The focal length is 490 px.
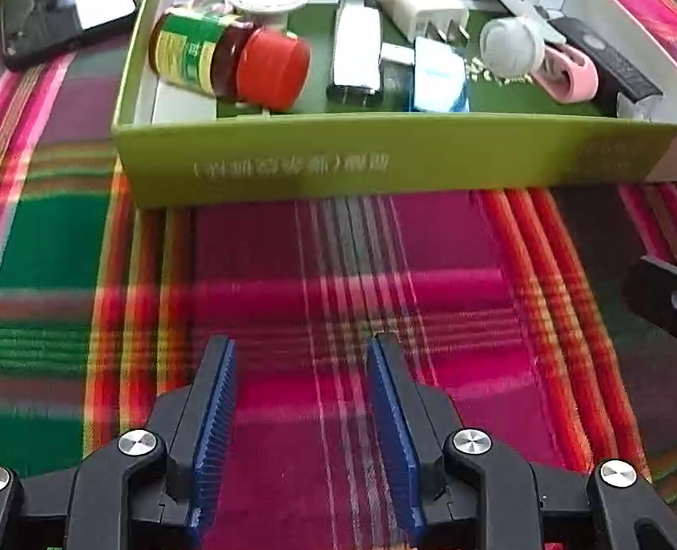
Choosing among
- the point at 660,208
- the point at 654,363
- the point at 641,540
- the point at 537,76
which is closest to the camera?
the point at 641,540

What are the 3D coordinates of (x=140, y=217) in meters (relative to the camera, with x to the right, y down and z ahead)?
(-0.063, -0.018, 0.149)

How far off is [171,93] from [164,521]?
159mm

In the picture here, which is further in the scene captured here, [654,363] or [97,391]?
[654,363]

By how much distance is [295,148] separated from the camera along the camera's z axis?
5.36 inches

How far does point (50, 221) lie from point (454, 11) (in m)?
0.194

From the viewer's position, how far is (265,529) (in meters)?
0.107

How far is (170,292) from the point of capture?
13.7 centimetres

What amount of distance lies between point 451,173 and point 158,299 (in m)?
0.100

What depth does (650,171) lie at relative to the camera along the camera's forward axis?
0.174 metres

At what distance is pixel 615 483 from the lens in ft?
0.228

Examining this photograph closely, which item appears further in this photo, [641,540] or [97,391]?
[97,391]

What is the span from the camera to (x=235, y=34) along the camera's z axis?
153 mm

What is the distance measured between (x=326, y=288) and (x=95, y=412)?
0.242 feet

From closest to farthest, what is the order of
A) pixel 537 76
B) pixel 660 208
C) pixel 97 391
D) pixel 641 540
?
pixel 641 540 → pixel 97 391 → pixel 660 208 → pixel 537 76

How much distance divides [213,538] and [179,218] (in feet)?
0.316

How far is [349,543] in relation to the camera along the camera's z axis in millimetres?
107

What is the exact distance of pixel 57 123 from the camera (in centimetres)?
16.7

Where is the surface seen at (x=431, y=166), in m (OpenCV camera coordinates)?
(0.030, -0.034, 0.151)

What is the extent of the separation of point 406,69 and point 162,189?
10.6cm

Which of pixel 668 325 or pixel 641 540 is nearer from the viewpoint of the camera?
pixel 641 540

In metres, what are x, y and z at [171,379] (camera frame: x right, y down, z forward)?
(-0.044, 0.028, 0.124)

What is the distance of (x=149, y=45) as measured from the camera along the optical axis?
0.159 meters
